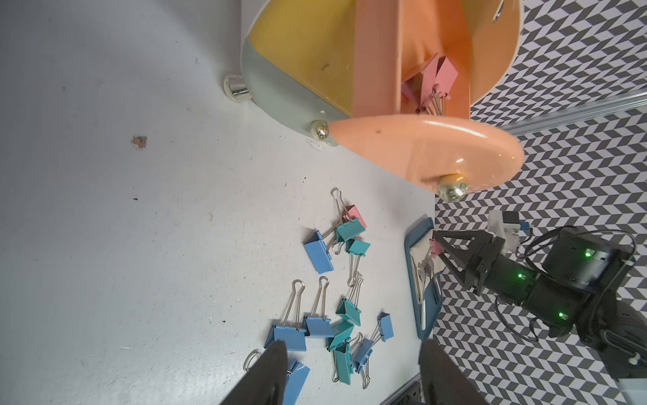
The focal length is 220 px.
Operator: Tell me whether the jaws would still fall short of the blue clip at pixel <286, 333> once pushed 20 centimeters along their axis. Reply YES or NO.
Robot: NO
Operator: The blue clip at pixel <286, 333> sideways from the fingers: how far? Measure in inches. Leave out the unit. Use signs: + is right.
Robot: -2.7
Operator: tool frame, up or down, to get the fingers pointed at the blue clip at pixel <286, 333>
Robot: down
